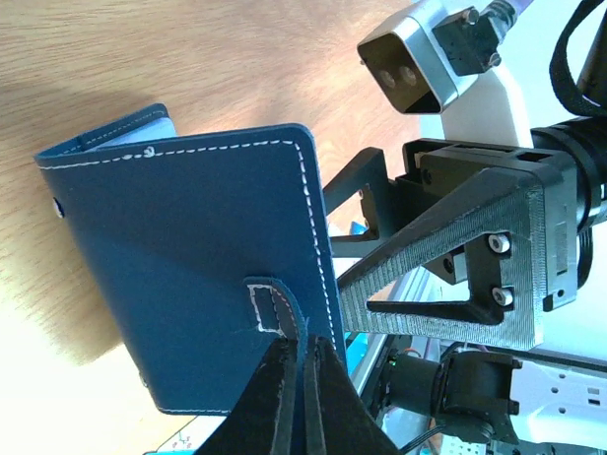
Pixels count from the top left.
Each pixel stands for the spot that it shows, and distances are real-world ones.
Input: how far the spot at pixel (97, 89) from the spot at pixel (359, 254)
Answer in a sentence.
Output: The distance separating the spot at pixel (97, 89) and the spot at pixel (359, 254) is roughly 15.3 cm.
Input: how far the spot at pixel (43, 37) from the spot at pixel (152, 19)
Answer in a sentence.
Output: The distance separating the spot at pixel (43, 37) and the spot at pixel (152, 19) is roughly 5.1 cm.
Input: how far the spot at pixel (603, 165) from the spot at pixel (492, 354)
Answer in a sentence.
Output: The distance separating the spot at pixel (603, 165) and the spot at pixel (492, 354) is roughly 31.1 cm.
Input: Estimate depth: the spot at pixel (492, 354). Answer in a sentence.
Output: The image puts the spot at pixel (492, 354) at a depth of 42.2 cm.
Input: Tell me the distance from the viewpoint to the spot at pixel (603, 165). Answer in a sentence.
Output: The distance between the lens and the spot at pixel (603, 165) is 16.9 cm.
